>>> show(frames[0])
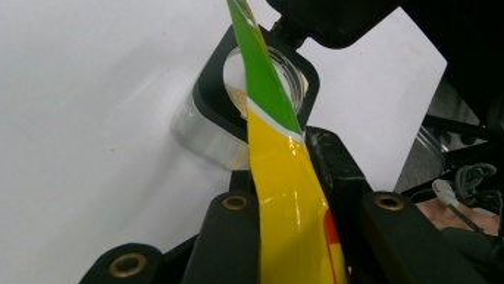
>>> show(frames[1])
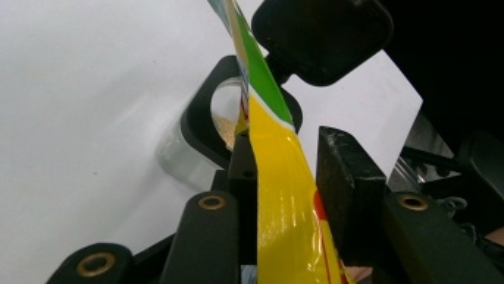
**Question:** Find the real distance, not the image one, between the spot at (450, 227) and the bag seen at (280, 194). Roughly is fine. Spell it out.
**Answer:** Four centimetres

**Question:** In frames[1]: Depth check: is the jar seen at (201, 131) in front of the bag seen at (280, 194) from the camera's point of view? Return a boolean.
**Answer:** False

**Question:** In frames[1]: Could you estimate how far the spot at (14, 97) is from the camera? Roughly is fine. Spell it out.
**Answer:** Twenty-two centimetres

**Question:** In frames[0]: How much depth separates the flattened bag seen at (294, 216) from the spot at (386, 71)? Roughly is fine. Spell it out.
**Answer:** Thirty-one centimetres

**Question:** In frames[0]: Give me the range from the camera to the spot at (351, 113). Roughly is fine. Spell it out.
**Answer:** Thirty-four centimetres

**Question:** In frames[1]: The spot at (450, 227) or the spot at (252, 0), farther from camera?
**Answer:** The spot at (252, 0)

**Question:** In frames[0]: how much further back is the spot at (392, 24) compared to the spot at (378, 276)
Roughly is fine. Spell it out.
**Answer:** Thirty-four centimetres

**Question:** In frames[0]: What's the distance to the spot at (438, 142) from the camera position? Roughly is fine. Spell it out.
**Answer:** One hundred thirty-nine centimetres

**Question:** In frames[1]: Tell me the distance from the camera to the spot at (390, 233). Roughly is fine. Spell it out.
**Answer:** Seven centimetres

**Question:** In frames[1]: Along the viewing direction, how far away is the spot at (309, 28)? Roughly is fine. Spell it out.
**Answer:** Twenty centimetres

